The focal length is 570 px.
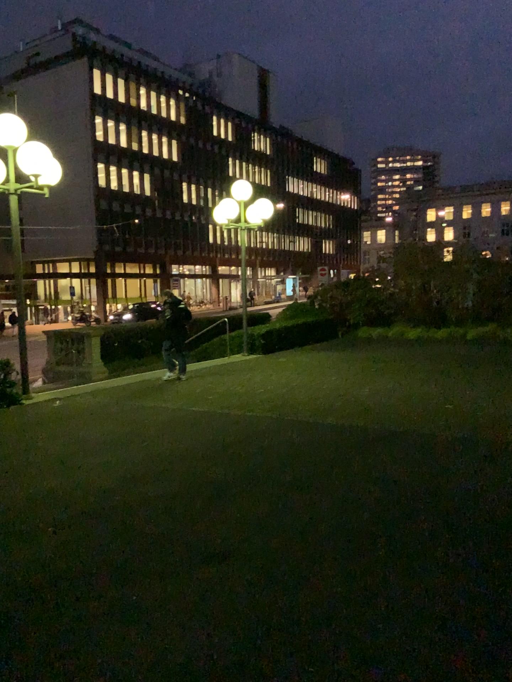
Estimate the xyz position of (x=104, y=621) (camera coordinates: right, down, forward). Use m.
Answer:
(-0.74, 1.40, 2.76)

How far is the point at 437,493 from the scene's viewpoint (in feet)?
14.1

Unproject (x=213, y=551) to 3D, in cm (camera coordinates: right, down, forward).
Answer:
(-25, 133, 345)

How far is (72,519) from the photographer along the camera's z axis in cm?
401

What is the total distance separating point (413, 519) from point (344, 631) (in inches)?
54.8

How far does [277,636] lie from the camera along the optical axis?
2.59 m

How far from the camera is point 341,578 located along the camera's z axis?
311 cm

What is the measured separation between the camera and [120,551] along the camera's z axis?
3482mm

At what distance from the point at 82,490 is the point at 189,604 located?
2019mm

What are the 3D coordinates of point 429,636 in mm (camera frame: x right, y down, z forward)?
(788, 1371, 2557)

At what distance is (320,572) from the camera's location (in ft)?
10.4

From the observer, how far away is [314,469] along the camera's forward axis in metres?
4.90

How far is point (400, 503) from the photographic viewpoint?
4.12 m

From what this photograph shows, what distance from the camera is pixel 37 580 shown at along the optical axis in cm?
315
